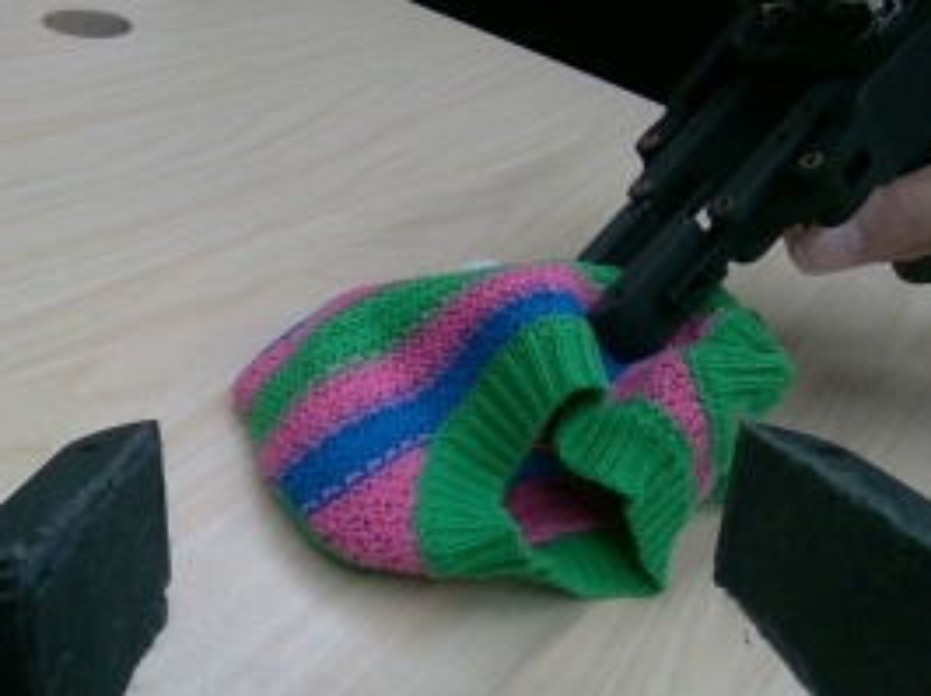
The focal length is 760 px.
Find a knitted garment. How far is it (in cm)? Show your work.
Pixel: (477, 452)
Edges: (487, 576), (527, 268)
Span in pixels = √((527 − 487)² + (576 − 268)²) = 311 px
True span ≈ 7.9 cm
Distance from the camera = focal length × true span ÷ span in pixels = 760 × 7.9 ÷ 311 = 19.3 cm
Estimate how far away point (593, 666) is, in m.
0.186
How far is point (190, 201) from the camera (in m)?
0.313
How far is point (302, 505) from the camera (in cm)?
19.2
